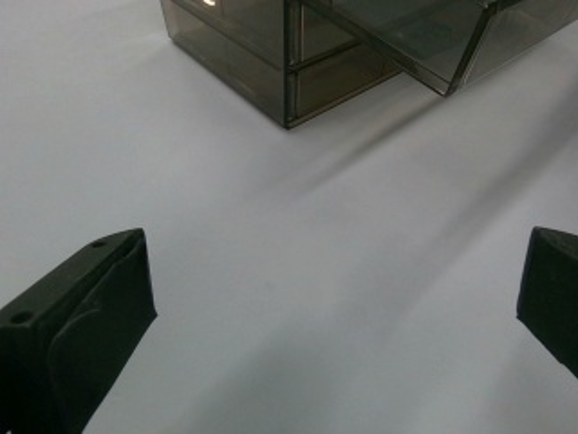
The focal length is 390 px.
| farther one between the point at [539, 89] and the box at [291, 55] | point at [539, 89] |
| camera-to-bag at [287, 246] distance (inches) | bag not found |
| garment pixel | no garment in view |
